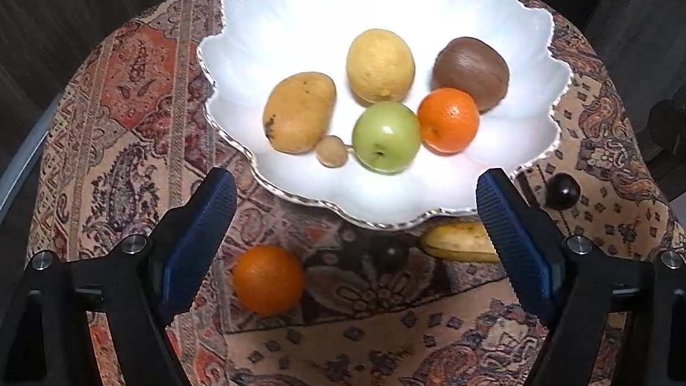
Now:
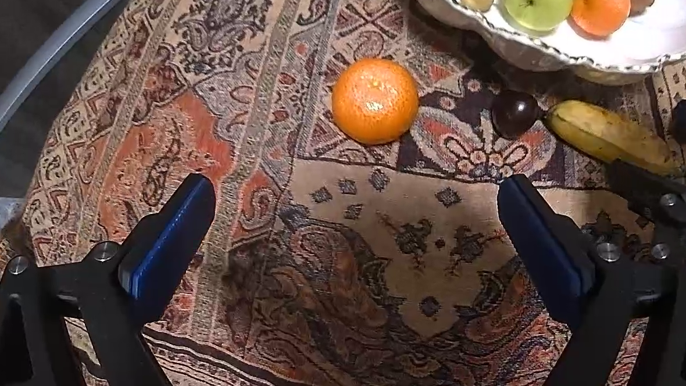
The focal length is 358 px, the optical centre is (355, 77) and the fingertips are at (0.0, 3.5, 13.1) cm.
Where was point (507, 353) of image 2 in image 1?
out of view
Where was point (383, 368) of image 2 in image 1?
out of view
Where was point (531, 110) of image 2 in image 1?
[401, 250]
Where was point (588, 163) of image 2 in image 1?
[469, 266]
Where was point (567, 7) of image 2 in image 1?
[416, 145]
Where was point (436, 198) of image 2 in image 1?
[344, 336]
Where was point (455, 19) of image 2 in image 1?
[310, 205]
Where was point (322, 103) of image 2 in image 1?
[229, 285]
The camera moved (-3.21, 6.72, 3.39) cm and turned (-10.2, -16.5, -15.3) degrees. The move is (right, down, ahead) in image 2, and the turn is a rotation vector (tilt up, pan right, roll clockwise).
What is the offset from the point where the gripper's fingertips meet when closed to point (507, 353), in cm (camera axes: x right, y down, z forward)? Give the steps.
Match in image 1: out of view, so can't triangulate
Estimated depth ≈ 12.8 cm
Right of the camera ≈ 7.7 cm
Down from the camera ≈ 13.9 cm
From the fingertips = (right, down, depth) - fingertips = (7.7, 13.9, 12.8) - (0.0, 3.5, 13.1) = (7.7, 10.4, -0.3) cm
Between the fingers? no
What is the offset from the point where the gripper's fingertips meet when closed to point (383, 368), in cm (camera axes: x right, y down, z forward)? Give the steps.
Match in image 1: out of view, so can't triangulate
Estimated depth ≈ 13.2 cm
Right of the camera ≈ 1.4 cm
Down from the camera ≈ 14.2 cm
From the fingertips = (right, down, depth) - fingertips = (1.4, 14.2, 13.2) - (0.0, 3.5, 13.1) = (1.4, 10.7, 0.1) cm
Between the fingers? no
